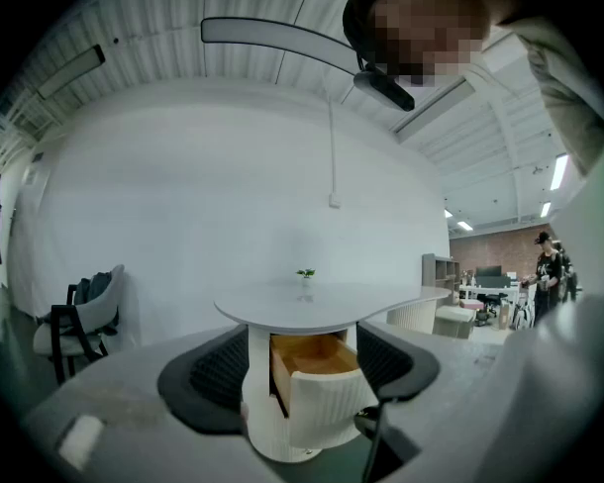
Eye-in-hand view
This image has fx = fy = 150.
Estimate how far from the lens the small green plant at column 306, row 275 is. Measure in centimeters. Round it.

78 cm

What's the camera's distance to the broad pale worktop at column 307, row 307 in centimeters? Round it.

38 cm

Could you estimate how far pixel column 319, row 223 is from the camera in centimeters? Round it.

96 cm

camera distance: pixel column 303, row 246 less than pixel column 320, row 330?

no

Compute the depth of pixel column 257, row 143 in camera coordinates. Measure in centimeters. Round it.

90 cm

